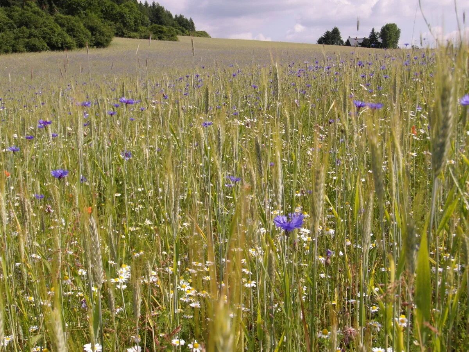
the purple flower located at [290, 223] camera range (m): 0.716
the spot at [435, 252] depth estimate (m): 0.744
